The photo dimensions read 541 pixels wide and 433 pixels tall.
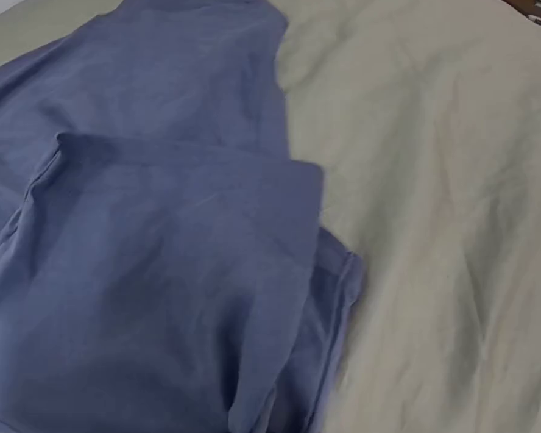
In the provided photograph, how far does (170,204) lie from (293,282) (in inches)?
3.16

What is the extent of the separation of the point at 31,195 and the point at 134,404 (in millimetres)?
143

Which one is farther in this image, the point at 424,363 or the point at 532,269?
the point at 532,269

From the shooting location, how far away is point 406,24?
0.31 meters

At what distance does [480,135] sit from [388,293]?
14.4cm

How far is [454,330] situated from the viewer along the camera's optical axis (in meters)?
0.14

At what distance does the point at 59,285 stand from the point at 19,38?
0.59m

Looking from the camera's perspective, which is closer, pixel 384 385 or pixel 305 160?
pixel 384 385

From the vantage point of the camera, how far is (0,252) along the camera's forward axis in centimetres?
16.1

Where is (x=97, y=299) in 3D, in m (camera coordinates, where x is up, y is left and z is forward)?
(-0.037, 0.083, 0.147)

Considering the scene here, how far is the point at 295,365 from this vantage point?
0.13 metres

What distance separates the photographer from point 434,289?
151 mm

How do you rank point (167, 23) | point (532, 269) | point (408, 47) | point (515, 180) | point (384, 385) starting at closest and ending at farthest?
point (384, 385) < point (532, 269) < point (515, 180) < point (408, 47) < point (167, 23)

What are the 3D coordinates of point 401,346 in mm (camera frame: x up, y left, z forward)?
(-54, -58, 137)

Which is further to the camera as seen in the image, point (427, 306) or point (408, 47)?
point (408, 47)

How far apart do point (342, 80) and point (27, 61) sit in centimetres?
32.8

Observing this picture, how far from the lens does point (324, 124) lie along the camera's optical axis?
0.22m

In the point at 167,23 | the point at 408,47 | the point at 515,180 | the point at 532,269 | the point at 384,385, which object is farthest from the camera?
the point at 167,23

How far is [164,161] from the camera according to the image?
197 millimetres

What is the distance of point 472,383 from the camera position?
4.89 inches

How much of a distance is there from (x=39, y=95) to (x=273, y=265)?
270mm

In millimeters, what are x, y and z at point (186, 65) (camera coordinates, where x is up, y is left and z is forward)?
(122, 63, 258)

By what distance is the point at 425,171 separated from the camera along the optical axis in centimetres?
19.4
